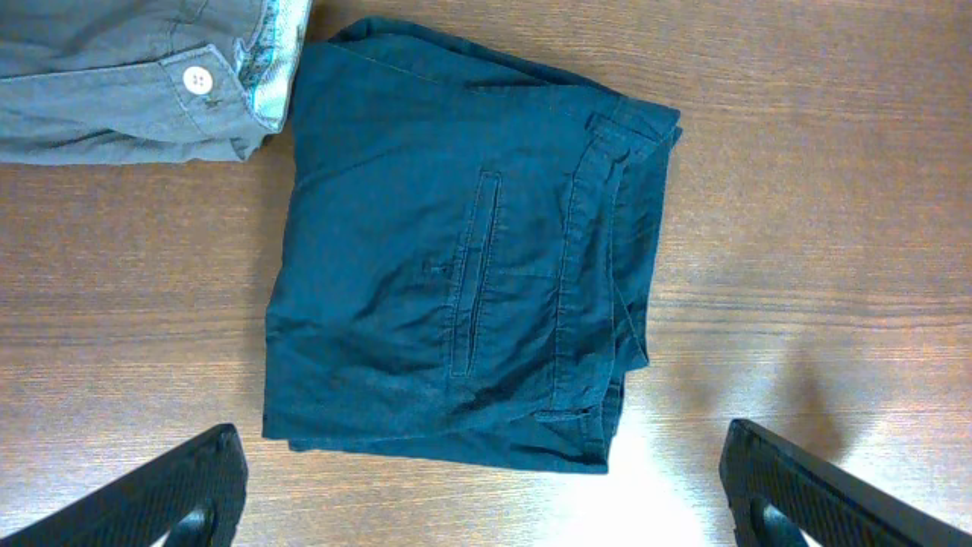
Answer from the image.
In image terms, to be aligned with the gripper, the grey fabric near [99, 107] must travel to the right.
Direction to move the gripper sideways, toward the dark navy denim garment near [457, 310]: left.
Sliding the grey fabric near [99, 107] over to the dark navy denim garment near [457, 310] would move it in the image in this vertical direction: down.
